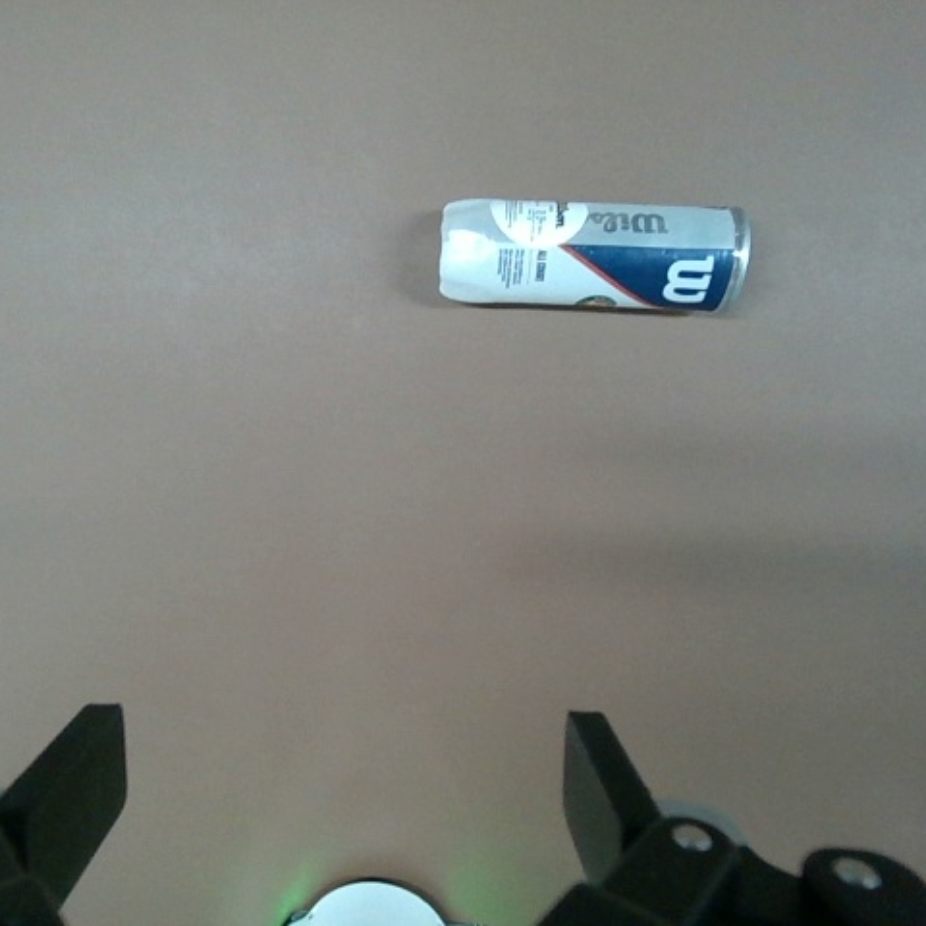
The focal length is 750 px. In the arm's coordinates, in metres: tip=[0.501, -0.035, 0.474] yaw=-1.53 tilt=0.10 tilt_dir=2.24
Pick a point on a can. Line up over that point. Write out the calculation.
Can: pixel (517, 251)
Spot straight below the gripper: (428, 460)
Gap right in the image ≈ 0.069 m
Gap up in the image ≈ 0.160 m
Image right, in the arm's axes = (cos(yaw), sin(yaw)) = (cos(-1.53), sin(-1.53)) = (0.041, -0.999)
Image up, in the arm's axes = (-sin(yaw), cos(yaw)) = (0.999, 0.041)
Move = gap right · image right + gap up · image up = 0.069 · (0.041, -0.999) + 0.160 · (0.999, 0.041) = (0.163, -0.062) m
New position = tip + move = (0.501, -0.035) + (0.163, -0.062) = (0.664, -0.097) m
Length of the move = √(0.163² + (-0.062)²) = 0.174 m
Lined up before moving (within 0.02 m)? 0.174 ≥ 0.02, so no
